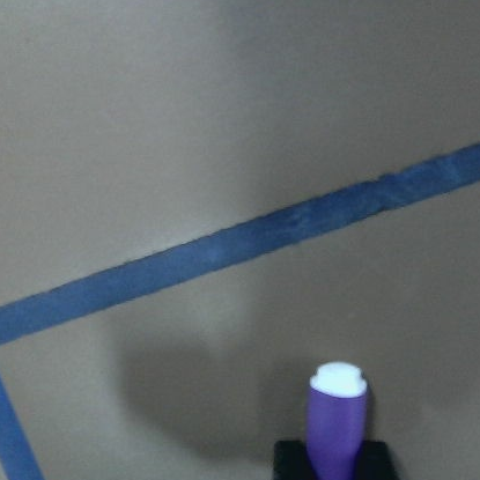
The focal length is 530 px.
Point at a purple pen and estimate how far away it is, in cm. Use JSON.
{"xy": [337, 399], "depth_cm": 14.2}
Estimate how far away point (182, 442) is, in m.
0.155
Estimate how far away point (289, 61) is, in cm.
14.3
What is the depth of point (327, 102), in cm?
14.4
